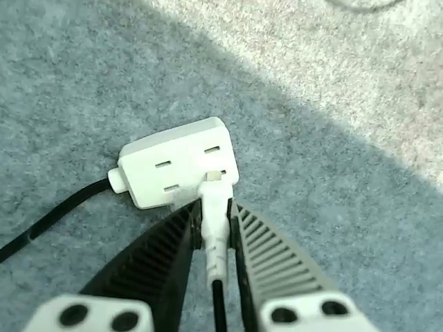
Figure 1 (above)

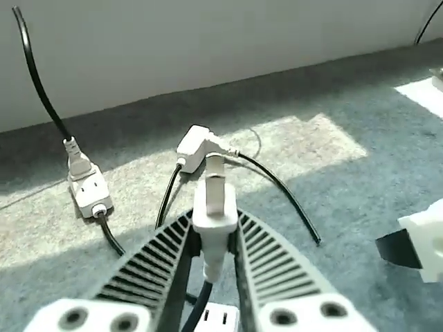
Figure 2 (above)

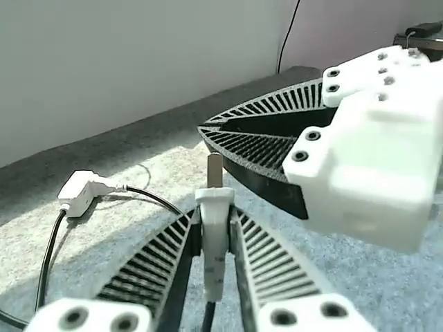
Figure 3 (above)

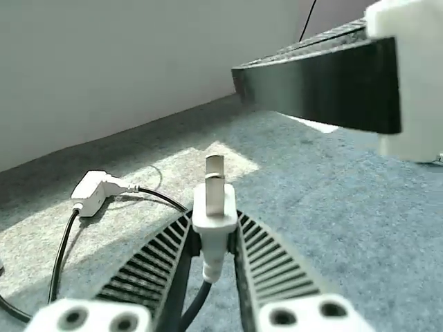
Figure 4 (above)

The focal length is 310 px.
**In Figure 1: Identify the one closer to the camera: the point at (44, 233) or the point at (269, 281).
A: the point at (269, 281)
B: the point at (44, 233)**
A

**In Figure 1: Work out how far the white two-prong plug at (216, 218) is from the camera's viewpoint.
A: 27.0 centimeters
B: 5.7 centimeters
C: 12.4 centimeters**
C

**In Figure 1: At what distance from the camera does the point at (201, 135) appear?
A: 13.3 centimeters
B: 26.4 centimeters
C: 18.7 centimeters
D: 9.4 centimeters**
A

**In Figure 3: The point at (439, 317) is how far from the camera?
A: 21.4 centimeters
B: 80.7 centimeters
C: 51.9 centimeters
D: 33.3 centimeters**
A

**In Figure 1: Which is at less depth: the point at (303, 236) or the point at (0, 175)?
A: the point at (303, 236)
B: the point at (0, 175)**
B

